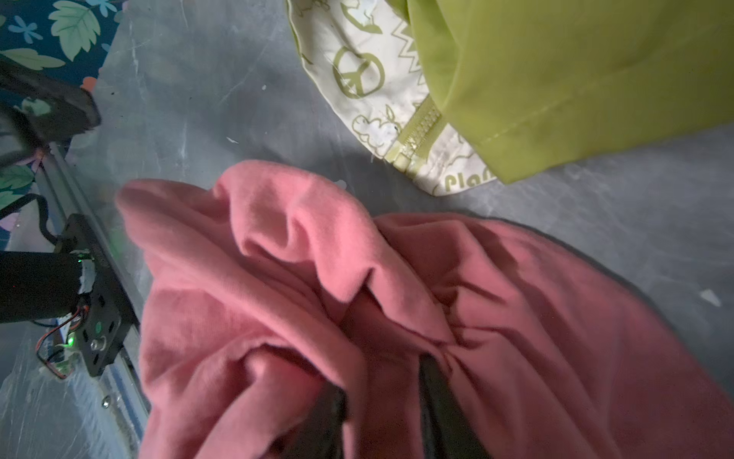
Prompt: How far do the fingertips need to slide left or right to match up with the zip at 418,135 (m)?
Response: right: 0.021 m

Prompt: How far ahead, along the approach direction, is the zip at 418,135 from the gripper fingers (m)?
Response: 0.080 m

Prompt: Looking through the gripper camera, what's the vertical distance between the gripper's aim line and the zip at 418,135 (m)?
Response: up: 0.064 m

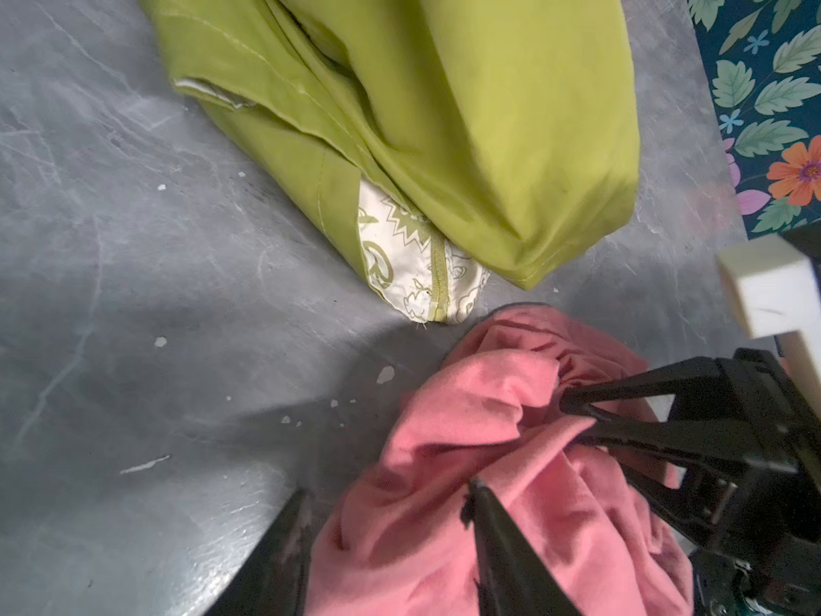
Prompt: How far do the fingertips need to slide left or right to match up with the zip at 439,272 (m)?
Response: right: 0.030 m

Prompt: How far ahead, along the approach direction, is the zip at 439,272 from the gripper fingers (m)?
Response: 0.152 m

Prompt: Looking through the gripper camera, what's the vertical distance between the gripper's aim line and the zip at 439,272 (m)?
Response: up: 0.007 m

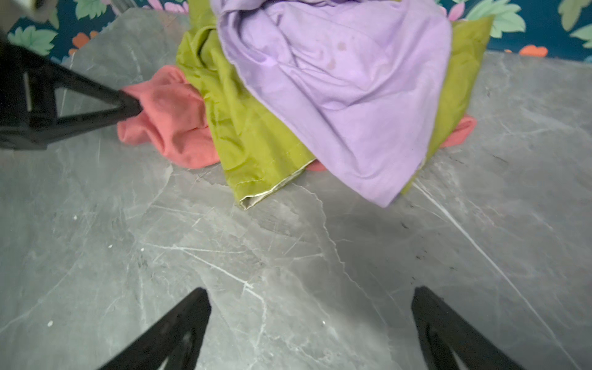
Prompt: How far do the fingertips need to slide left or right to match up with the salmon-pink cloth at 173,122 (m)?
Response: left: 0.151 m

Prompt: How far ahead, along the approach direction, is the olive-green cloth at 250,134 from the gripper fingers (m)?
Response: 0.133 m

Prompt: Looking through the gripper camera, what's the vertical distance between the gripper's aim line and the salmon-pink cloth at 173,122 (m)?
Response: up: 0.036 m

